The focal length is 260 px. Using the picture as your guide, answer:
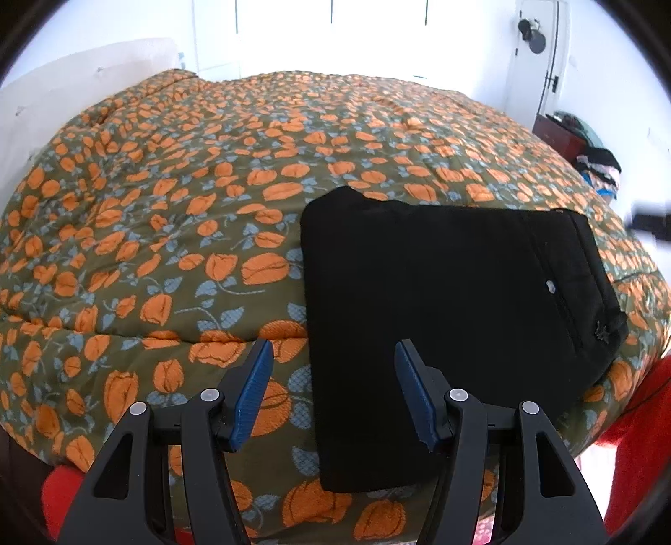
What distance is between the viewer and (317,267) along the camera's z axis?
0.702 ft

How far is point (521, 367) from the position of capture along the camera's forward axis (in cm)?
15.5

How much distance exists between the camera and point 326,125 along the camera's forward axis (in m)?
0.52

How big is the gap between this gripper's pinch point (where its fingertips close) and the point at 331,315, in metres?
0.06

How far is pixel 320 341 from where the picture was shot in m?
0.17

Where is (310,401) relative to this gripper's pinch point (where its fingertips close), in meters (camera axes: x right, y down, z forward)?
(-0.014, 0.048, 0.027)

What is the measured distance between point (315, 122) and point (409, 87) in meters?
0.92

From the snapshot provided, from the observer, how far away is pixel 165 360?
0.17 meters

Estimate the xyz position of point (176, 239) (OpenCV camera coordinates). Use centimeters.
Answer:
(-18.9, -4.6, 27.1)

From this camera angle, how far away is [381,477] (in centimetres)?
11.4

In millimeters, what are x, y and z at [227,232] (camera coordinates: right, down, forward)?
(-119, -51, 274)

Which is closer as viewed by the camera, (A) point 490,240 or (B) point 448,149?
(A) point 490,240

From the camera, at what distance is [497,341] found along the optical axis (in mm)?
170

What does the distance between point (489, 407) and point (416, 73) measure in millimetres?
2576

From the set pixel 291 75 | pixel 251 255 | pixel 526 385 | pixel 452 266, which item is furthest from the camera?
pixel 291 75

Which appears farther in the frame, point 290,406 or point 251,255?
point 251,255

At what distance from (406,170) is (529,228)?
21.7 centimetres

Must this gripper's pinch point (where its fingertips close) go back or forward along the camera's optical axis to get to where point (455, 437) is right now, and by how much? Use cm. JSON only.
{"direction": "back", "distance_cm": 7.3}

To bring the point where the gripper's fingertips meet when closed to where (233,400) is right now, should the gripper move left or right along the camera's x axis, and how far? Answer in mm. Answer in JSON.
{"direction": "left", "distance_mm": 32}

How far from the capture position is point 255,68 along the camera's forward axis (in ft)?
5.20

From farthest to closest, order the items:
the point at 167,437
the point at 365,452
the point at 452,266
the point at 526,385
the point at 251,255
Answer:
the point at 251,255 → the point at 452,266 → the point at 526,385 → the point at 365,452 → the point at 167,437

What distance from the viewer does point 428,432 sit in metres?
0.07

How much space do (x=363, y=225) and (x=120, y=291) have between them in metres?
0.27

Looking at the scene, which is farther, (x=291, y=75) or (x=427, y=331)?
(x=291, y=75)

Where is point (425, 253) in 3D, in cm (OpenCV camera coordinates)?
(8.3, -2.1, 22.0)

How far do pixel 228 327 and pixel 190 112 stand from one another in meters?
0.90

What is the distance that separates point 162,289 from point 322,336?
0.17 metres
